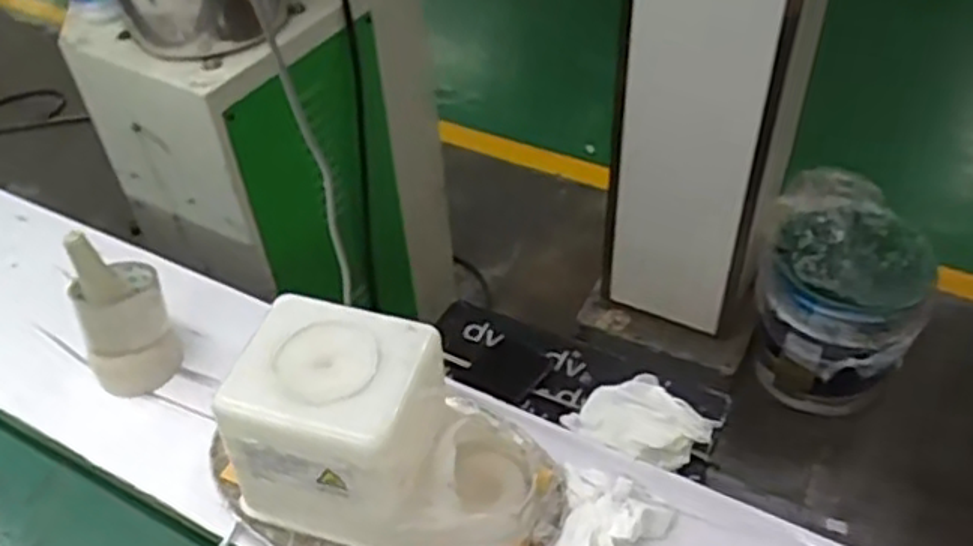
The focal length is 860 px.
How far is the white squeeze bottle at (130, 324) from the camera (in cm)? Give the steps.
Edges: (78, 230), (130, 397)
Real span ≈ 17.6 cm
Span in pixels = √((130 - 78)² + (397 - 230)²) = 175 px
Distance = focal length · real span / span in pixels = 860 · 17.6 / 175 = 86.5 cm
